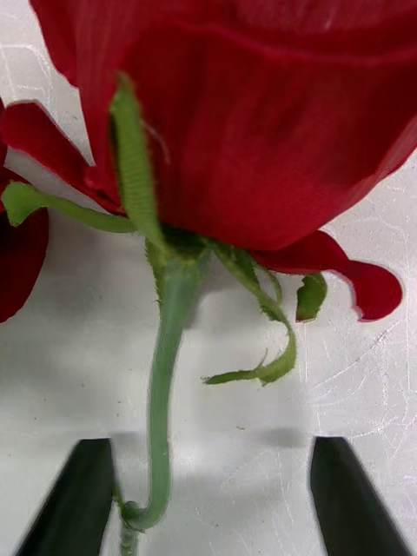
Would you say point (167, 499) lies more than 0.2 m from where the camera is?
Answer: No
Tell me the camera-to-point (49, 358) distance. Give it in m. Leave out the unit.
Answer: 0.106
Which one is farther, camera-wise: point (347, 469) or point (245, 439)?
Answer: point (245, 439)
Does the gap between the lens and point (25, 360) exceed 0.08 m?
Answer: Yes
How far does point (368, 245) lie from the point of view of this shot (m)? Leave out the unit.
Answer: 0.102
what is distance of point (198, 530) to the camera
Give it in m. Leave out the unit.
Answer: 0.115
